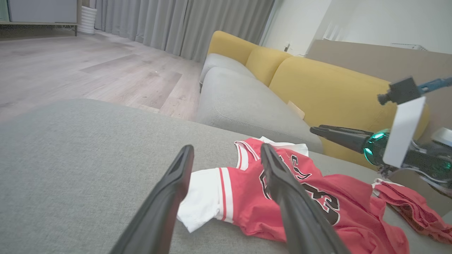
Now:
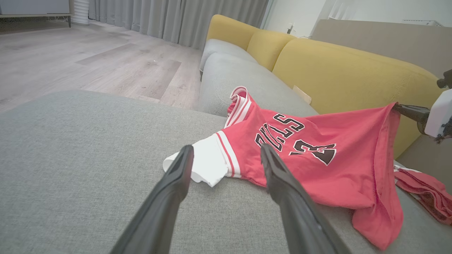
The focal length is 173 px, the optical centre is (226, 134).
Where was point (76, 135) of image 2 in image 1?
[85, 140]
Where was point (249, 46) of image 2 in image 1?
[248, 62]
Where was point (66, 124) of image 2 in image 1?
[76, 130]
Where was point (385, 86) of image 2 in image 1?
[372, 105]
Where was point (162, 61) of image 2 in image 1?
[164, 72]
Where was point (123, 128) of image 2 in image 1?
[127, 135]
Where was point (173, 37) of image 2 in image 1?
[175, 49]
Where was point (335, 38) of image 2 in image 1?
[329, 57]
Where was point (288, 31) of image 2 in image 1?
[285, 49]
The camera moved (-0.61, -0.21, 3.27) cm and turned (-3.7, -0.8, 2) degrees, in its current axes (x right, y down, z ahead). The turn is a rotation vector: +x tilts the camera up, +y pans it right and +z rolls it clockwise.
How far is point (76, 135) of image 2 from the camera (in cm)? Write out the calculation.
In image 1: (85, 140)
Lens distortion: too large to triangulate
Depth by eye ≈ 23.9 cm
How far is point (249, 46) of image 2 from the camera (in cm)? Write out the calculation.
In image 1: (248, 62)
Lens distortion: small
With the camera's turn undone = (248, 62) rotated by (3.7, 0.8, -2) degrees = (248, 48)
Parallax in y = 48 - 46 = 2 px, too small to triangulate
Depth by eye ≈ 249.7 cm
